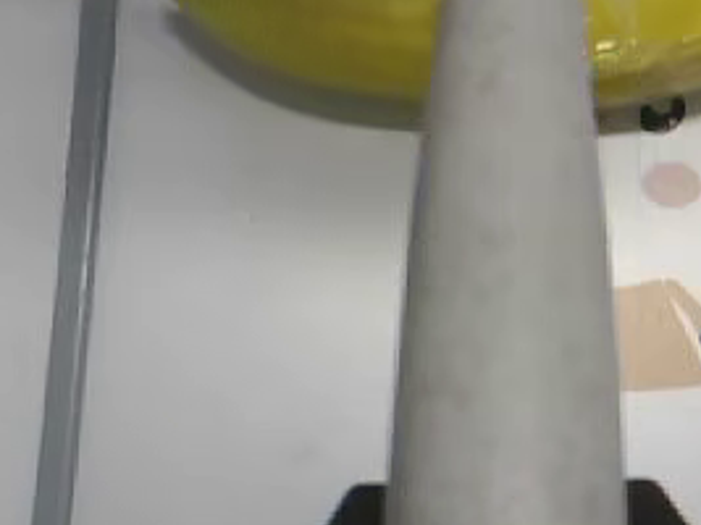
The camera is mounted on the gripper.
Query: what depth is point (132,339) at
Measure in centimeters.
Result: 28.8cm
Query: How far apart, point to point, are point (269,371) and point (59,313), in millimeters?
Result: 47mm
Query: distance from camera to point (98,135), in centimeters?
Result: 29.9cm
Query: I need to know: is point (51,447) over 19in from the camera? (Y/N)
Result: N
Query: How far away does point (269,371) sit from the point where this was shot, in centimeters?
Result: 28.3cm
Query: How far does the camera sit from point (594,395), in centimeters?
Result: 9.3cm
